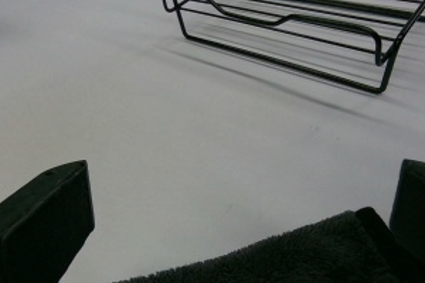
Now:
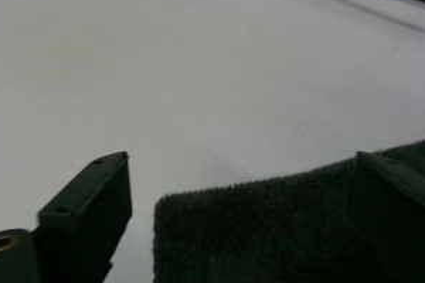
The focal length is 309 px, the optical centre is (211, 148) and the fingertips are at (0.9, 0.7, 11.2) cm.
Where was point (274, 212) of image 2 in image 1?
out of view
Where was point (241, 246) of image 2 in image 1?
out of view
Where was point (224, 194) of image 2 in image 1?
out of view
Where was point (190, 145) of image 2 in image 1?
[133, 230]
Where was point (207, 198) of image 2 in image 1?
out of view
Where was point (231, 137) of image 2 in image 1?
[170, 221]
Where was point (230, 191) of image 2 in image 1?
[150, 280]
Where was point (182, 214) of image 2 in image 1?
out of view
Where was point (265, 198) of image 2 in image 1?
out of view
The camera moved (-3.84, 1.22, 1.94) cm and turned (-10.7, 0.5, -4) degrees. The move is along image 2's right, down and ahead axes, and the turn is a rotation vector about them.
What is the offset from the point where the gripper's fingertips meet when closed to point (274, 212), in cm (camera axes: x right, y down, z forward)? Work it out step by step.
Match in image 1: out of view, so can't triangulate
Depth by eye ≈ 12.7 cm
Right of the camera = (x - centre x) × depth / focal length = (274 - 211) × 12.7 / 309 = 2.6 cm
Down from the camera = (y - centre y) × depth / focal length = (212 - 148) × 12.7 / 309 = 2.6 cm
Offset = (right, down, depth) - fingertips = (2.6, 2.6, 12.7) - (0.9, 0.7, 11.2) = (1.7, 1.9, 1.5) cm
Between the fingers? no
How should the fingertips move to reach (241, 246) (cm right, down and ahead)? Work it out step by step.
Match in image 1: out of view, so can't triangulate
Depth by eye ≈ 12.5 cm
Right of the camera = (x - centre x) × depth / focal length = (241 - 211) × 12.5 / 309 = 1.2 cm
Down from the camera = (y - centre y) × depth / focal length = (246 - 148) × 12.5 / 309 = 4.0 cm
Offset = (right, down, depth) - fingertips = (1.2, 4.0, 12.5) - (0.9, 0.7, 11.2) = (0.3, 3.3, 1.3) cm
Between the fingers? no
